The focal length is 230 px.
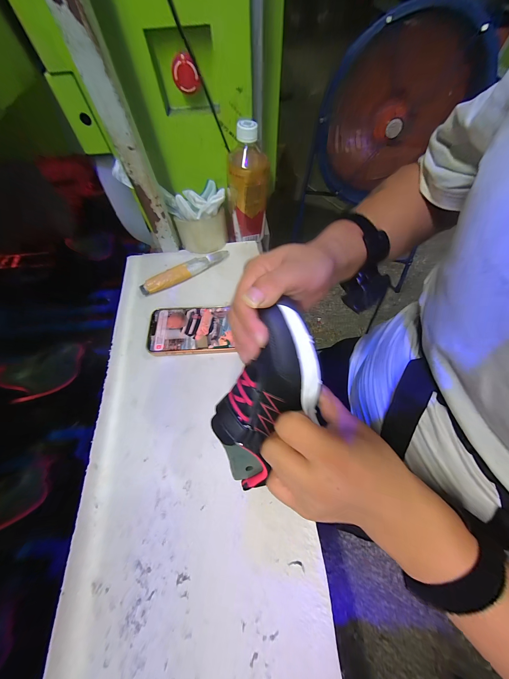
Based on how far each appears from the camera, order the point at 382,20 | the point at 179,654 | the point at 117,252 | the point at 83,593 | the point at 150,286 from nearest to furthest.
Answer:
the point at 179,654 → the point at 83,593 → the point at 150,286 → the point at 117,252 → the point at 382,20

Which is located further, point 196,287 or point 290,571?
point 196,287

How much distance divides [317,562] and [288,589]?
0.04m

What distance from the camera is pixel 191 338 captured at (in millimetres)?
351

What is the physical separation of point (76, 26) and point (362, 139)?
1453 mm

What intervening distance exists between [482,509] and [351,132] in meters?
1.66

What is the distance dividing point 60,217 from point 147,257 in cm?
22.5

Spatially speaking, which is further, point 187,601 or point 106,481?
point 106,481

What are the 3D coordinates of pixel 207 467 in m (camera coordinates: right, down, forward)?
(-0.058, 0.159, 0.288)

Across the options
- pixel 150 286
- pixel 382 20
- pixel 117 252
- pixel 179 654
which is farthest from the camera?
pixel 382 20

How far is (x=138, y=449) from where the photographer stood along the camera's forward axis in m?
0.29

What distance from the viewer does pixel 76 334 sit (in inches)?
18.24

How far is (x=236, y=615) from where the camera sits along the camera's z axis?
0.23m

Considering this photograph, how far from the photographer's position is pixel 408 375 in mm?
267

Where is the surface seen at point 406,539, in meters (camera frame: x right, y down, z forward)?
(0.115, 0.151, 0.174)

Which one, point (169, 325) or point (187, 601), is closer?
point (187, 601)

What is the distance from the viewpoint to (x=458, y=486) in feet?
0.76

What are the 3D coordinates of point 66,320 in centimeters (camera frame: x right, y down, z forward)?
(-38.4, -3.9, 47.1)

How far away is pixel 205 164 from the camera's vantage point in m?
0.41

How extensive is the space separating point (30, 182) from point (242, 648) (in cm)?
77.6

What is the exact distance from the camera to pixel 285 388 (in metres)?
0.20

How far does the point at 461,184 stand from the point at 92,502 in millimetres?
526

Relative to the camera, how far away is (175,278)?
0.40m
